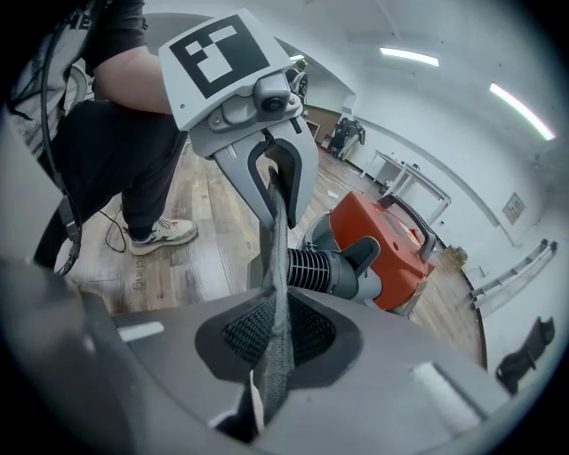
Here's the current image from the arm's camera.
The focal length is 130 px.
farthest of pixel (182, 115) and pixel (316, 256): Pixel (316, 256)
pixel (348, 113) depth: 313 cm
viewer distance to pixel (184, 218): 55 cm
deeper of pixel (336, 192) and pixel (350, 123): Pixel (350, 123)
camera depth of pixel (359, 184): 228 cm
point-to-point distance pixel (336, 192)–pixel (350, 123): 299 cm
